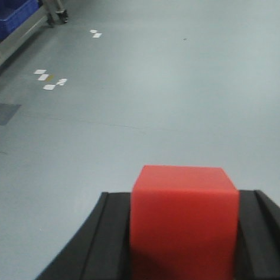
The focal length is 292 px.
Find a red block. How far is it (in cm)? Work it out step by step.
Location: (184, 221)
Edges: (130, 224), (237, 224)
Span in pixels = 237 - 130 = 107 px
Real span ~ 3.6 cm
Distance = focal length * real span / span in pixels = 292 * 3.6 / 107 = 9.8 cm
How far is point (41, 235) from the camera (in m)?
1.131
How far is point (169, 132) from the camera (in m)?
1.412
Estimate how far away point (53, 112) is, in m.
1.625
